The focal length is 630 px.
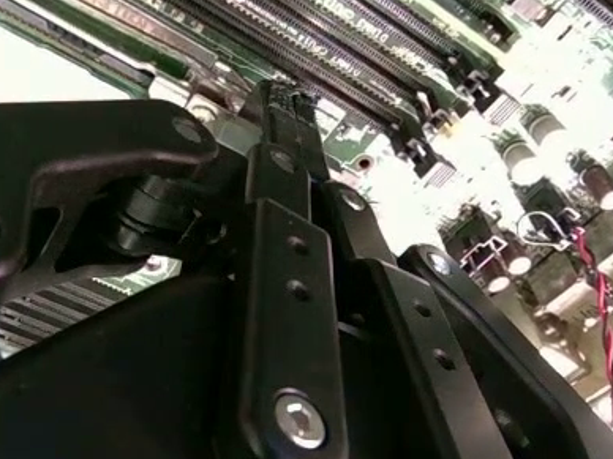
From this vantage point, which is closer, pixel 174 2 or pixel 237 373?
pixel 237 373

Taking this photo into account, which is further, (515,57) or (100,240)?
(515,57)

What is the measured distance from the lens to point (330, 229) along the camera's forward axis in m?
0.123

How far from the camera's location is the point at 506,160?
0.172 m

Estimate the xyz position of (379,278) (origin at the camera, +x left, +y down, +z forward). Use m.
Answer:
(-0.012, 0.008, 0.105)

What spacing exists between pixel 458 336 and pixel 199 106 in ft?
0.260

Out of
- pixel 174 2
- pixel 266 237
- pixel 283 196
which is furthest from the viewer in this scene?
pixel 174 2

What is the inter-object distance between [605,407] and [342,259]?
10.7cm

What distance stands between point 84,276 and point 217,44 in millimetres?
67

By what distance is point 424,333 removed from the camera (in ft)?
0.317

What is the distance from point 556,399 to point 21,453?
0.285 ft

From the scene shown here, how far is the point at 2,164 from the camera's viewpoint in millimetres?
81

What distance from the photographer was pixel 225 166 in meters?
0.125

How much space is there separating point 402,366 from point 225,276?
0.029 metres

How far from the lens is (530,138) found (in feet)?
0.555

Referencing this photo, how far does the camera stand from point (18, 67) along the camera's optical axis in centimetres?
13.6

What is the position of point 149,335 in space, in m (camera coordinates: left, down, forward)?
(0.020, 0.013, 0.076)

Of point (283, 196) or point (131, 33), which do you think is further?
point (131, 33)

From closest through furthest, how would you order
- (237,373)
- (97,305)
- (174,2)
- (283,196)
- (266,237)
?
(237,373) → (266,237) → (283,196) → (174,2) → (97,305)

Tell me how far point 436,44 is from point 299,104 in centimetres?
3.4

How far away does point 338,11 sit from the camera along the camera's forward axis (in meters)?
0.143

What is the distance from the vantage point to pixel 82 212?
0.327 ft

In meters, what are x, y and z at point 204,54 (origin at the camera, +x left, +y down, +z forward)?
(0.024, -0.041, 0.146)
